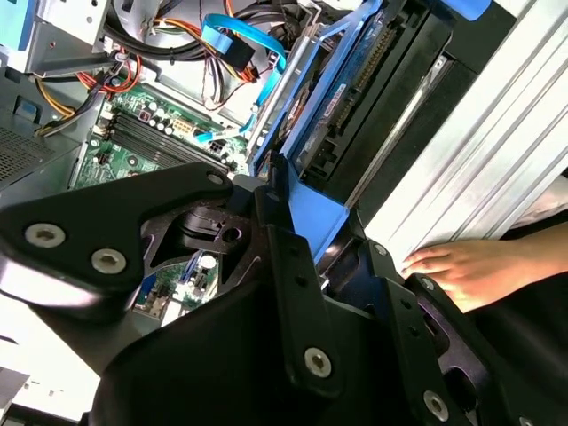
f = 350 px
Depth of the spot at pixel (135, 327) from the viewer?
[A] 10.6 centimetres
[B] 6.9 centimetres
B
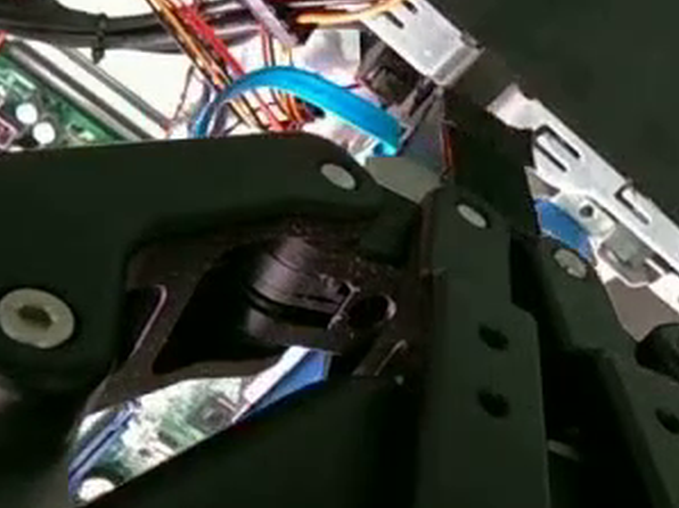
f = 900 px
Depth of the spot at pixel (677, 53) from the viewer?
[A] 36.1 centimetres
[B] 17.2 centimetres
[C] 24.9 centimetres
B
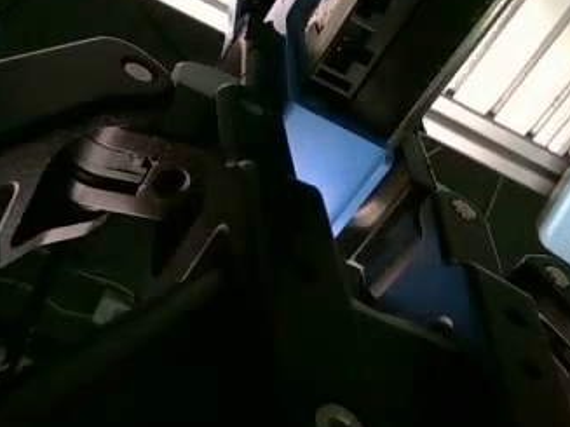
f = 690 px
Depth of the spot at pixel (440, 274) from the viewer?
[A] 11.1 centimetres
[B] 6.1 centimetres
A
